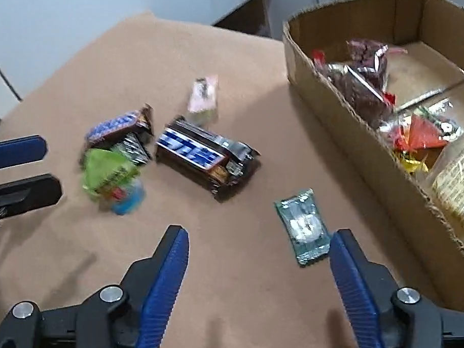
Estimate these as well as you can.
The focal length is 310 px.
If you push the cardboard box at pixel (361, 123) toward the centre of the photo, on which side of it are you, left or right?
Answer:
Right.
If you kept only the pixel columns with index above width / 2, would the part of the cardboard box at pixel (361, 123) still be visible?
Answer:
Yes.
If the goal is to get the dark green sachet at pixel (303, 226) farther from the photo's vertical midline, should I tap its left or right side?
Answer:
Left.
